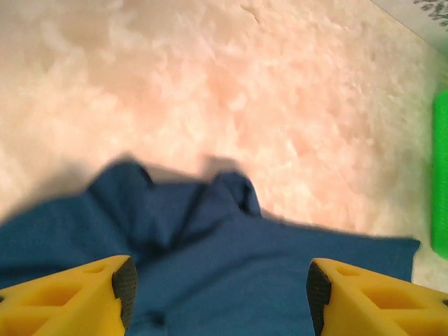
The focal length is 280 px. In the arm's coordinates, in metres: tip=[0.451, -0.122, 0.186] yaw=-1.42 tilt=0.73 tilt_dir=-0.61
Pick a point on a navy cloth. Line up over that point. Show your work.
Navy cloth: pixel (222, 269)
Where the gripper would land: (122, 218)
Offset right in the image ≈ 0.099 m
Offset up in the image ≈ -0.058 m
Image right, in the arm's axes = (cos(yaw), sin(yaw)) = (cos(-1.42), sin(-1.42)) = (0.150, -0.989)
Image up, in the arm's axes = (-sin(yaw), cos(yaw)) = (0.989, 0.150)
Move = offset right × image right + offset up × image up = 0.099 × (0.150, -0.989) + (-0.058) × (0.989, 0.150) = (-0.043, -0.107) m
New position = tip + move = (0.451, -0.122) + (-0.043, -0.107) = (0.408, -0.229) m
Length of the move = √((-0.043)² + (-0.107)²) = 0.115 m
Lined up to begin with (within 0.02 m)? 0.115 ≥ 0.02, so no
